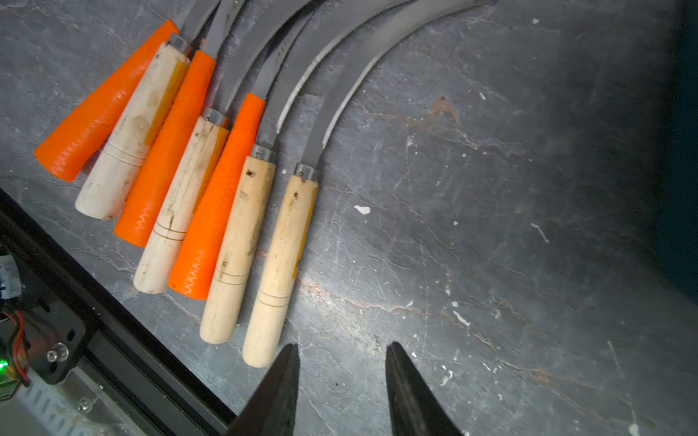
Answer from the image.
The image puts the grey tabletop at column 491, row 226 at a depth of 0.163 m.
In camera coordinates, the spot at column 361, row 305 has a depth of 0.179 m.
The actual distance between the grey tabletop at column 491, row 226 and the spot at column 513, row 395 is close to 0.109 m.
